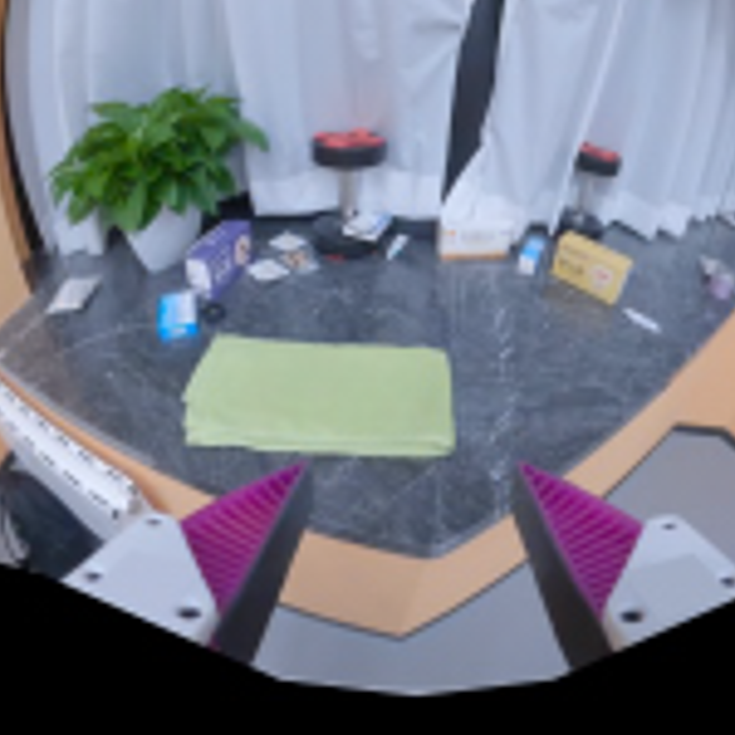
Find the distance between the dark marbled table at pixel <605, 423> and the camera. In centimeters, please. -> It's about 60.6 centimeters away.
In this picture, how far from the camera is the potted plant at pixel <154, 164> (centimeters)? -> It's roughly 65.6 centimeters from the lens.
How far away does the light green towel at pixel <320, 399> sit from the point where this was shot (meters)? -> Depth: 0.618 meters.
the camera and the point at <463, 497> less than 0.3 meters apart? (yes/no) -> No
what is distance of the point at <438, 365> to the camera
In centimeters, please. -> The point at <438, 365> sits about 65.5 centimeters away.
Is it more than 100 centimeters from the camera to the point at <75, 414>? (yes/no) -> No
